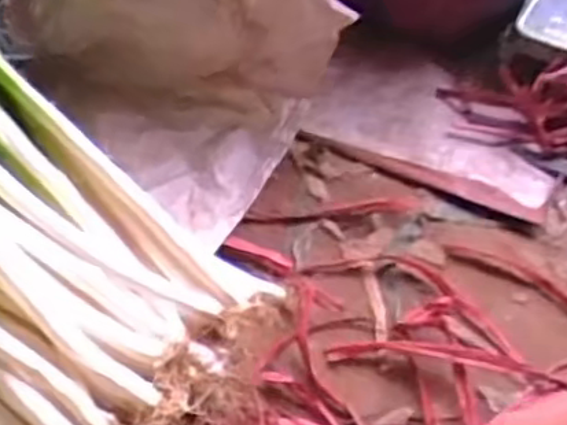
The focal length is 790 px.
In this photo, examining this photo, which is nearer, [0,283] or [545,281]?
[0,283]

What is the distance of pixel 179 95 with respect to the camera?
1.069 metres

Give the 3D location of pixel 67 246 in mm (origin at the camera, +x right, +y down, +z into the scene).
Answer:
(-212, 33, 748)

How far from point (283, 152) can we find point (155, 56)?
0.706 feet

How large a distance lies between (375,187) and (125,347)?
443 mm

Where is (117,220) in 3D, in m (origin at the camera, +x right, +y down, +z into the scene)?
(-0.171, 0.007, 0.784)

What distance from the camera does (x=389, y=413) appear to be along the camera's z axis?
0.858m

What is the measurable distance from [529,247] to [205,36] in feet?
1.546

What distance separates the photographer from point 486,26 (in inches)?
49.15

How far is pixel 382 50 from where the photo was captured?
121.9 centimetres

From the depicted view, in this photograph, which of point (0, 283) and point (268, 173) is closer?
point (0, 283)

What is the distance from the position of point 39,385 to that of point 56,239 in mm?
146

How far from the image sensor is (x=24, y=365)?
67.6cm

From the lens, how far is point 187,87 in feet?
3.492

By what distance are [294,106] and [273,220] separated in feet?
0.524

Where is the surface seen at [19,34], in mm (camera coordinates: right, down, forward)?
(-388, -261, 1104)

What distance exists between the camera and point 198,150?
1.003 meters

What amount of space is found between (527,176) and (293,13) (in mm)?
368

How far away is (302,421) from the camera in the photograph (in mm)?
822

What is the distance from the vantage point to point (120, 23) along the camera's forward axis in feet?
3.329
